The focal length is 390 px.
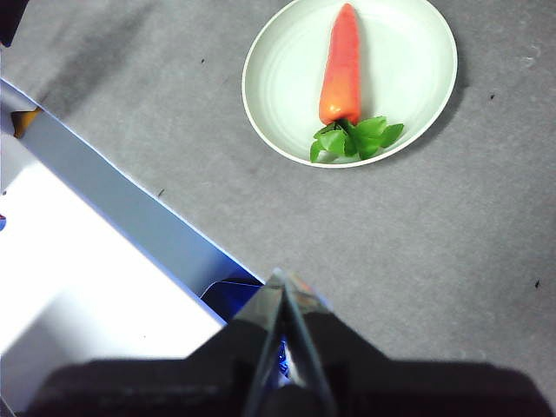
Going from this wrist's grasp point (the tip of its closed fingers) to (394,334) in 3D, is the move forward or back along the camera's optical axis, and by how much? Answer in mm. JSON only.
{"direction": "forward", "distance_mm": 185}

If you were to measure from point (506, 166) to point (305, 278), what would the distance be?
19.7 centimetres

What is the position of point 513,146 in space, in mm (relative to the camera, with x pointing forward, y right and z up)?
(336, 195, 52)

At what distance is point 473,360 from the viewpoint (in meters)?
0.30

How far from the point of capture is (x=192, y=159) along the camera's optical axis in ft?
1.36

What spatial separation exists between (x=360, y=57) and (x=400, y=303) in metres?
0.24

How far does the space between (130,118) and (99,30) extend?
14.7 cm

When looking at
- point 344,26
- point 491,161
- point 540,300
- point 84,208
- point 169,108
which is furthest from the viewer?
point 84,208

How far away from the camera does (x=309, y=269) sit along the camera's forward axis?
1.153 ft

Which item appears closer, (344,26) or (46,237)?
(344,26)

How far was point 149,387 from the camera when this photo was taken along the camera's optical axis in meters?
0.05

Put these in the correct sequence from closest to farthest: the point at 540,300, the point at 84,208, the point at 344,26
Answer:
the point at 540,300 → the point at 344,26 → the point at 84,208

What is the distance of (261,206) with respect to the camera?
380mm

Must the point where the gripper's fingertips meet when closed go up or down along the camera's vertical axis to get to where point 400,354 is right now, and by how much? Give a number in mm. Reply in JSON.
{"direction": "down", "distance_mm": 91}

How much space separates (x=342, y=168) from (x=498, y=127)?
13.8 cm

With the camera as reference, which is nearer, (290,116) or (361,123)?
(361,123)

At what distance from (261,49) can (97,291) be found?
30.7 cm

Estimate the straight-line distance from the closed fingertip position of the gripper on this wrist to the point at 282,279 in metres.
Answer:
0.009

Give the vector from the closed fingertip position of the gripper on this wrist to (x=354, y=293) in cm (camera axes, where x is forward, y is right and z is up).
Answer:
(20.2, 5.9, -4.8)

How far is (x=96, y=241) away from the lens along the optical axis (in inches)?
17.63

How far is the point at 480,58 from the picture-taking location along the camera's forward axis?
366 mm

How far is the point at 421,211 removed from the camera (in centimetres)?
34.1

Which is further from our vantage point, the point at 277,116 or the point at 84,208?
the point at 84,208

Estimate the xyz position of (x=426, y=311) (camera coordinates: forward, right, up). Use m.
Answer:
(0.318, 0.115, -0.084)

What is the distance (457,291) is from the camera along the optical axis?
0.32 metres

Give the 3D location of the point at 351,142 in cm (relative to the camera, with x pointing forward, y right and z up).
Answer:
(34.3, 5.8, 5.6)

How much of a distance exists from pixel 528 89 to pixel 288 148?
218mm
